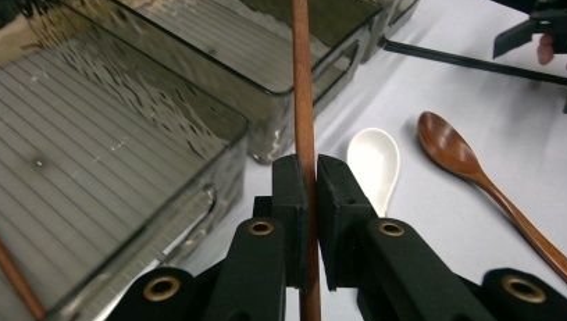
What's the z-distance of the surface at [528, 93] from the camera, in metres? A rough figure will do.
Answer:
I'd estimate 0.34 metres.
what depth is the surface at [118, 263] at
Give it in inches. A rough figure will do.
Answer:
The camera is 5 inches from the surface at [118, 263].
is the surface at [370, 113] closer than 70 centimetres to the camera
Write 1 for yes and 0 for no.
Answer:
1
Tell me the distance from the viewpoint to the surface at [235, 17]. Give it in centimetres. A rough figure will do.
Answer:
34 centimetres, roughly.
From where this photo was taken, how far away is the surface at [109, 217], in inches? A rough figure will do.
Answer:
Estimated at 8 inches.
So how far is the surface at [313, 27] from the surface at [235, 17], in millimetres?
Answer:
Somewhere around 96 millimetres.
